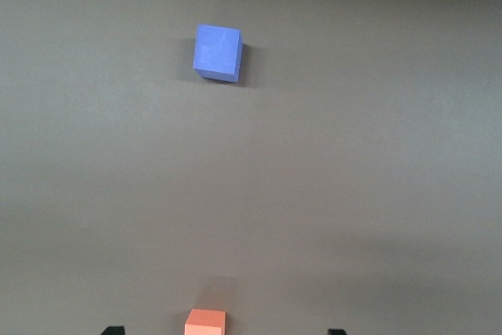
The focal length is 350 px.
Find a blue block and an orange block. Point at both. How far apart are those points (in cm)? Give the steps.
Blue block: at (219, 43), depth: about 47.9 cm
Orange block: at (205, 326), depth: about 55.8 cm
Offset across the image: about 42.3 cm
Depth offset = 55.8 - 47.9 = 7.9 cm
Distance = sqrt(offset across the image^2 + depth offset^2) = sqrt(42.3^2 + 7.9^2) = 43.0 cm
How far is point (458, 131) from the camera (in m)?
0.55
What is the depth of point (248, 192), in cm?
57.3
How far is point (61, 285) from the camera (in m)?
0.61
